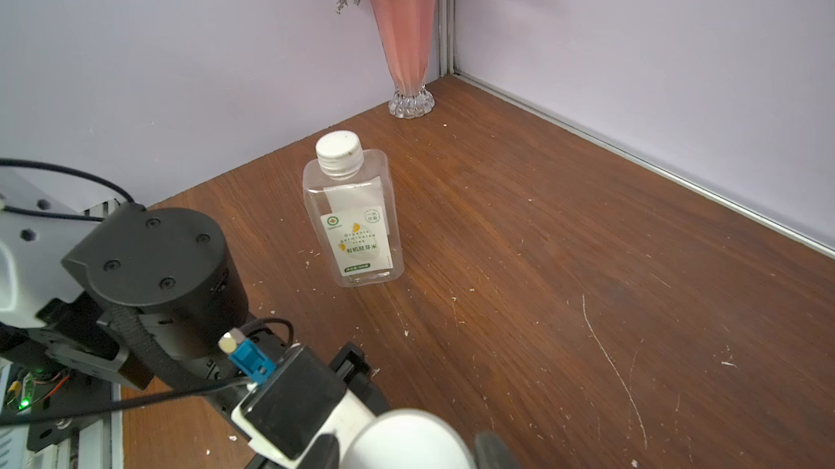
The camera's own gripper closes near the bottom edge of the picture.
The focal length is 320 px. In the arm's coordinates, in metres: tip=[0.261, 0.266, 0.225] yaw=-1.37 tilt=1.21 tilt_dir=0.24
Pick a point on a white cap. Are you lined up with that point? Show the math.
White cap: at (340, 154)
Going straight down, the gripper lands at: (395, 451)
Offset right in the picture ≈ -0.052 m
Offset up in the picture ≈ 0.226 m
Picture right, in the arm's axes = (cos(yaw), sin(yaw)) = (cos(-1.37), sin(-1.37)) = (0.199, -0.980)
Picture up, in the arm's axes = (-sin(yaw), cos(yaw)) = (0.980, 0.199)
Move = offset right × picture right + offset up × picture up = -0.052 × (0.199, -0.980) + 0.226 × (0.980, 0.199) = (0.211, 0.096) m
Target = tip + move = (0.261, 0.266) + (0.211, 0.096) = (0.472, 0.362) m
Length of the move = √(0.211² + 0.096²) = 0.232 m
Lined up (within 0.02 m)? 0.232 ≥ 0.02, so no
